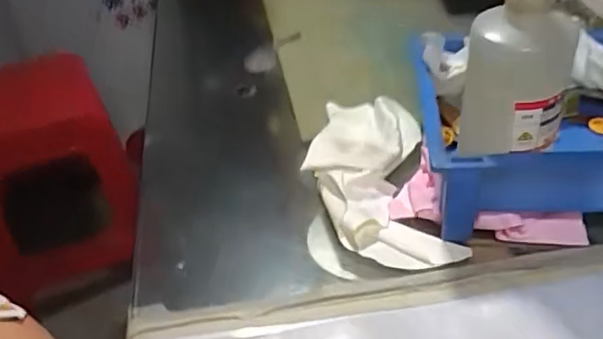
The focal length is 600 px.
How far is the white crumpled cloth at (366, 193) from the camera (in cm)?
54.4
